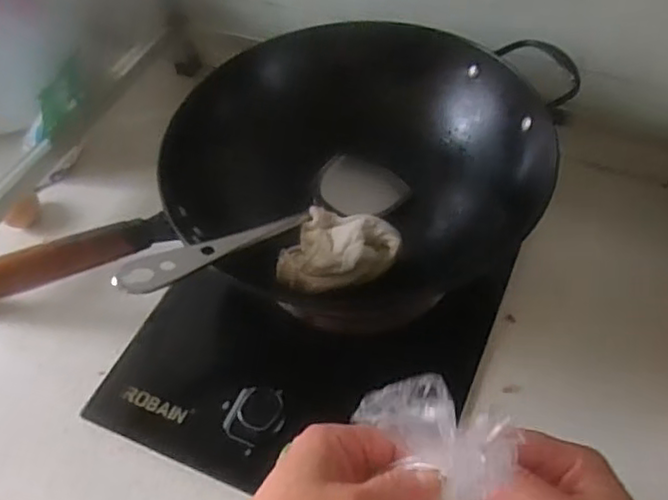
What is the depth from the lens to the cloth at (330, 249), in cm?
58.4
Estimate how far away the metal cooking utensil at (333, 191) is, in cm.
56.9
